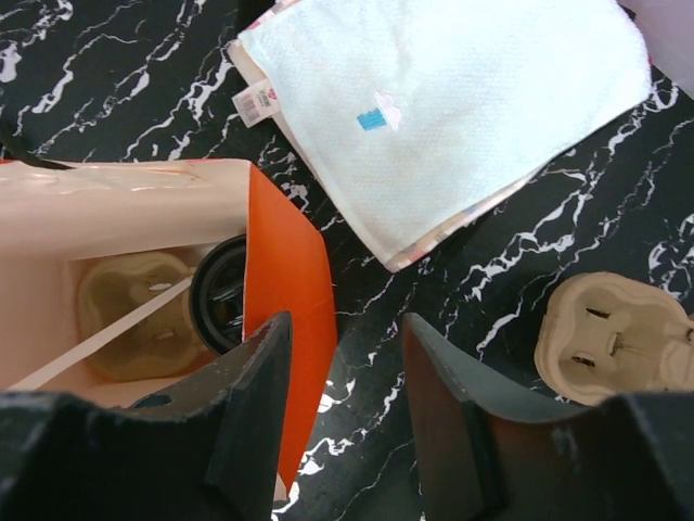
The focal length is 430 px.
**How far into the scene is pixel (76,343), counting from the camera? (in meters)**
0.357 m

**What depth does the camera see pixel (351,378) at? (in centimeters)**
39.9 cm

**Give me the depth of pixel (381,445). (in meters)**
0.399 m

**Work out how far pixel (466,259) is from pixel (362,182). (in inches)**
4.8 in

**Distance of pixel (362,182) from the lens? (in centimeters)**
37.8 cm

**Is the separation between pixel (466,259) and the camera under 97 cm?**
yes

